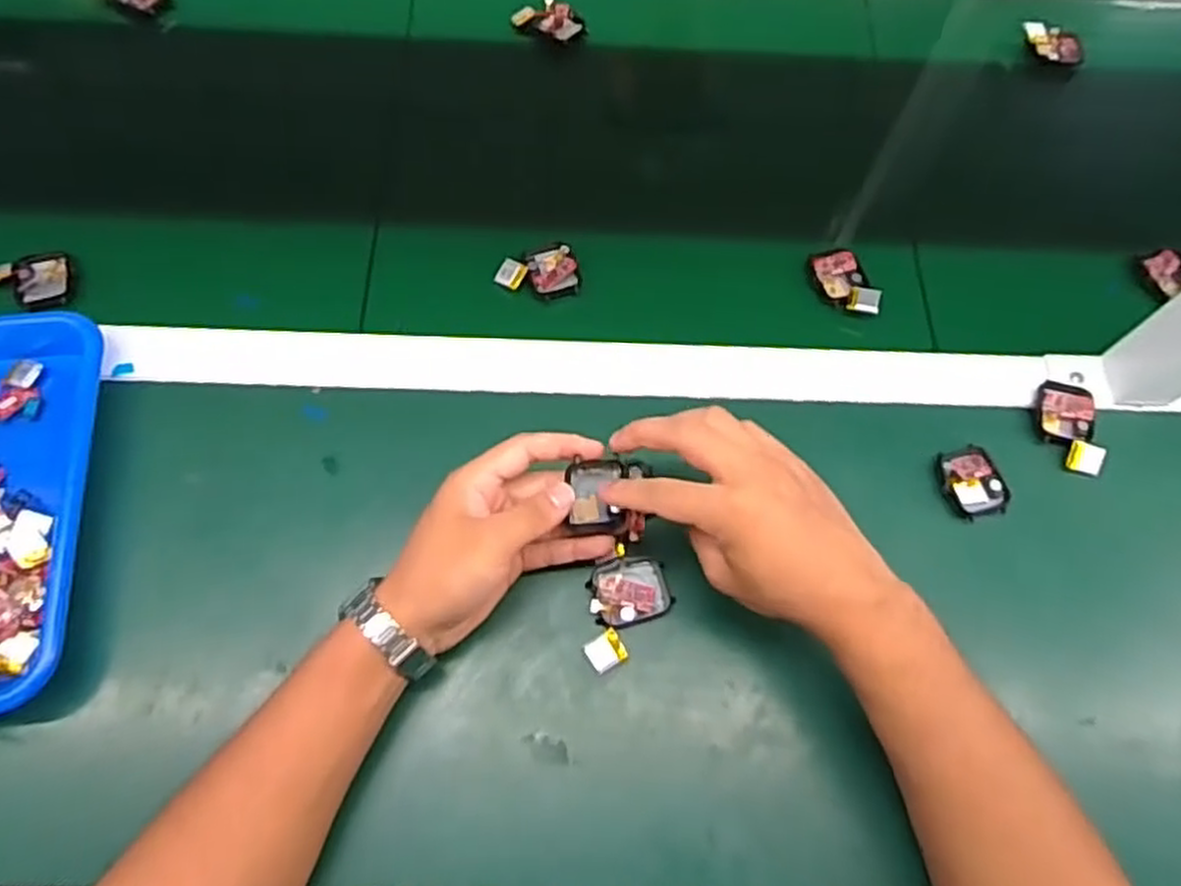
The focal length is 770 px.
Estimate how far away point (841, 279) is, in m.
0.57
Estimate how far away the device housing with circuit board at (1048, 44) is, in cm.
69.0
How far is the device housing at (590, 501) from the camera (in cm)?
44.5
